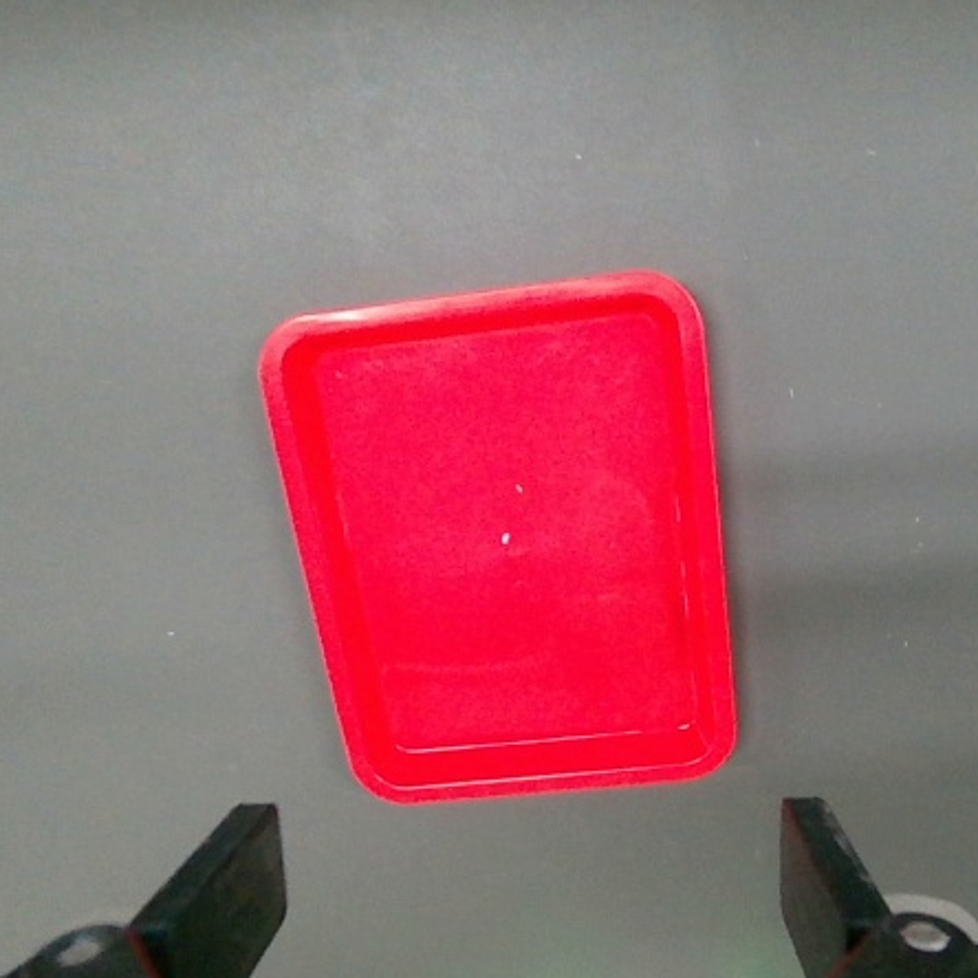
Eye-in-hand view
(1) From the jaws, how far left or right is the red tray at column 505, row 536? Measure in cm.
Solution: Left: 4.5 cm
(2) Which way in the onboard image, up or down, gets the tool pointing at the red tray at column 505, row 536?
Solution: Up
